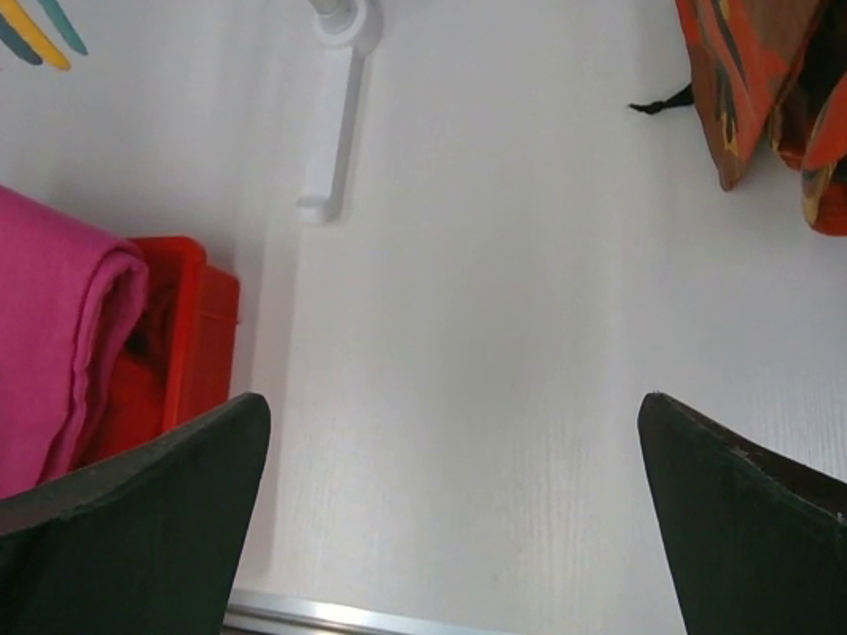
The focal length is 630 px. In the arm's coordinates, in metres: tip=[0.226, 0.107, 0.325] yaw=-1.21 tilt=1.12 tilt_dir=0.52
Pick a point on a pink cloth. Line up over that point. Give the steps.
Pink cloth: at (51, 288)
Where the gripper would land: (596, 443)
Gap right in the image ≈ -0.367 m
Gap up in the image ≈ 0.107 m
Image right, in the arm's axes = (cos(yaw), sin(yaw)) = (cos(-1.21), sin(-1.21)) = (0.353, -0.936)
Image up, in the arm's axes = (-sin(yaw), cos(yaw)) = (0.936, 0.353)
Move = gap right × image right + gap up × image up = -0.367 × (0.353, -0.936) + 0.107 × (0.936, 0.353) = (-0.029, 0.381) m
New position = tip + move = (0.226, 0.107) + (-0.029, 0.381) = (0.197, 0.488) m
Distance to move = √((-0.029)² + 0.381²) = 0.382 m
Lined up to begin with (within 0.02 m)? 0.382 ≥ 0.02, so no
